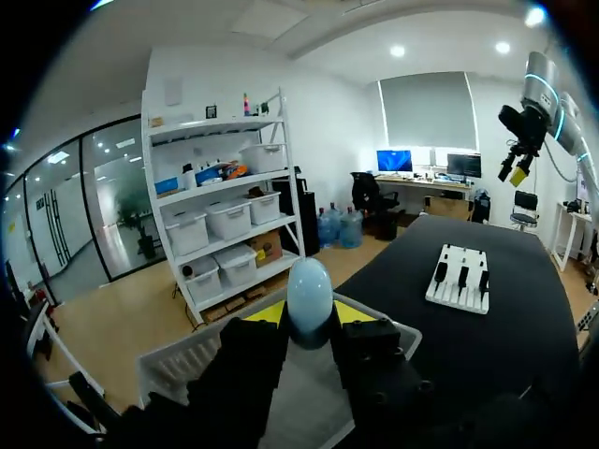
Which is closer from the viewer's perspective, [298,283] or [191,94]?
[298,283]

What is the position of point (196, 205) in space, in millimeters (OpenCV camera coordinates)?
(-1000, -204, 1536)

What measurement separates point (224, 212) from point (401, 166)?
2593 mm

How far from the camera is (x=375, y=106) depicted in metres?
2.813

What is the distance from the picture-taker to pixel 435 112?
6.931ft

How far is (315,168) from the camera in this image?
241.5 cm

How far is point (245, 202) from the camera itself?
4.657 feet

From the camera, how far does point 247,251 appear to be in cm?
158.5

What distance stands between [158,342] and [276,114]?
2465mm

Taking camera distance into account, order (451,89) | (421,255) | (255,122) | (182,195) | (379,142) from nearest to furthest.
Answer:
(421,255) → (182,195) → (255,122) → (451,89) → (379,142)

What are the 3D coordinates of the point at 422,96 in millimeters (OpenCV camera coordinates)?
(1743, -2023, 2152)

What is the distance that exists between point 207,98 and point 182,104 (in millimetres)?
264

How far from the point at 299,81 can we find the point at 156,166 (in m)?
1.928

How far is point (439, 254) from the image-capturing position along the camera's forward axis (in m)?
0.512

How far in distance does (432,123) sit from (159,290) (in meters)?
4.239

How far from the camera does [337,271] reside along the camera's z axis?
185.7cm

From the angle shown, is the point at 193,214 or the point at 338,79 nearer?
the point at 193,214

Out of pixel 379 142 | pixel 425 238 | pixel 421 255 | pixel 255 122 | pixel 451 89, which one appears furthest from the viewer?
pixel 379 142

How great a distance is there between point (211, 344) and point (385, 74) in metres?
3.537

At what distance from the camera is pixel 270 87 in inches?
70.99

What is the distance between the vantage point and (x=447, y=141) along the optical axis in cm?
214.4

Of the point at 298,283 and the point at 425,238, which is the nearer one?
the point at 298,283

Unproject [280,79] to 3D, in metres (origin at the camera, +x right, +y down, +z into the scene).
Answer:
(-0.342, -1.763, 1.839)
